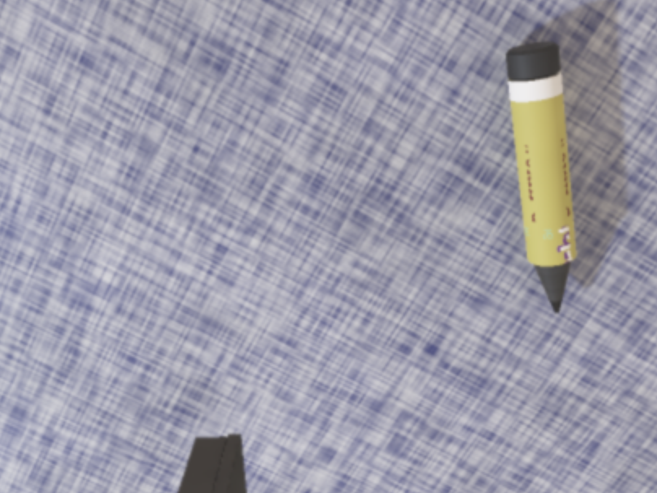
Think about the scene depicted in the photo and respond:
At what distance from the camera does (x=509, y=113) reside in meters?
0.240

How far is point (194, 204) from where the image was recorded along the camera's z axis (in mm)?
256

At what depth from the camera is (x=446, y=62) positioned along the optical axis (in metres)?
0.236

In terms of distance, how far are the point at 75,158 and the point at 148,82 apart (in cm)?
3.5

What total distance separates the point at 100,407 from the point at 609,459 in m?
0.188

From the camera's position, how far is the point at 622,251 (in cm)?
25.4

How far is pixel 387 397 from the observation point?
27.8cm

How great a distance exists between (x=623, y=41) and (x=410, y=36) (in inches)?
2.50

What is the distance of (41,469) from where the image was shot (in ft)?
0.970

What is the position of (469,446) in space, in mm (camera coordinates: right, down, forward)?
(52, 74, 283)

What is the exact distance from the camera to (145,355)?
0.276m

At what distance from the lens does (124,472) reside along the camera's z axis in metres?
0.294

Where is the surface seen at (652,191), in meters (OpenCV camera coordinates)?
(0.104, -0.018, 0.246)

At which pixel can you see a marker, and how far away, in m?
(542, 163), 0.230 m
